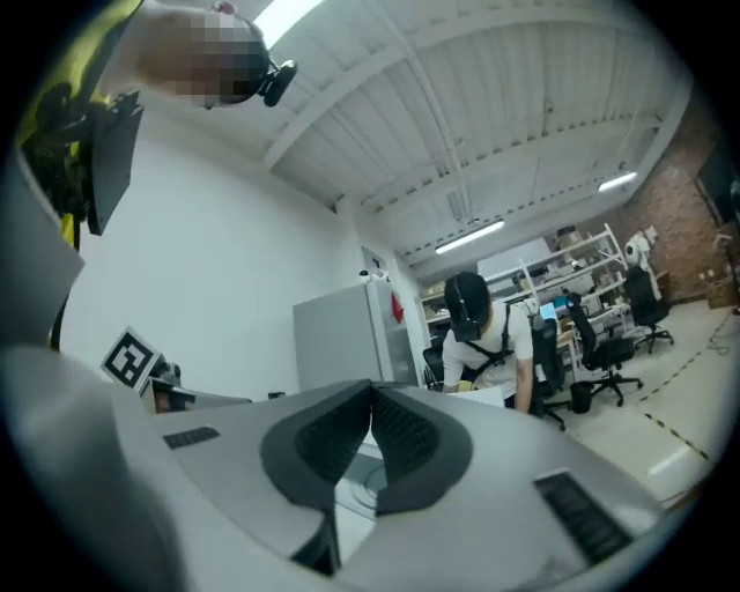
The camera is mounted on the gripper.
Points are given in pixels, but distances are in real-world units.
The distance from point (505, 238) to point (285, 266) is 156.8 inches.
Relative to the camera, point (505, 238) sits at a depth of 118.3 inches.
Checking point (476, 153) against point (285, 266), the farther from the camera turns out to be point (476, 153).
